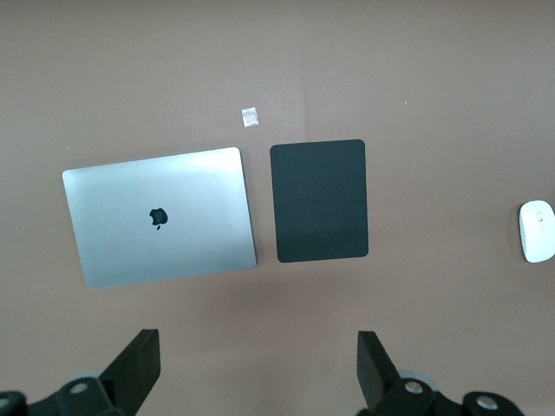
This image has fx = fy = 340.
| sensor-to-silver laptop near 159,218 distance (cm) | 57.2 |
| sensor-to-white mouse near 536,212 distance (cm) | 58.7 |
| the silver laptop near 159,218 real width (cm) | 21.0 |
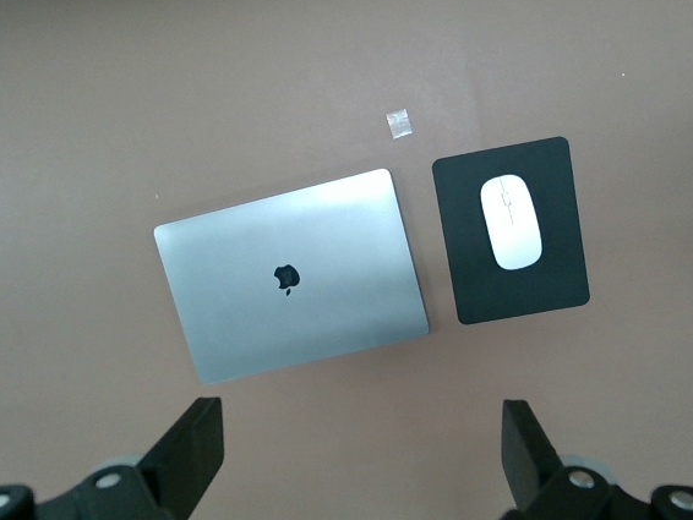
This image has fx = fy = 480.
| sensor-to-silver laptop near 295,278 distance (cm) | 57.9 |
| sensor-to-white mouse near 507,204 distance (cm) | 55.6 |
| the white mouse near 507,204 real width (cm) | 5.8 |
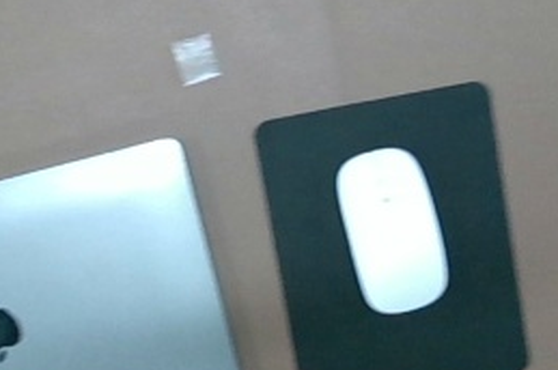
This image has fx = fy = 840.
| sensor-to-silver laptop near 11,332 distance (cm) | 57.6 |
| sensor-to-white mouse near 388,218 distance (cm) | 57.3 |
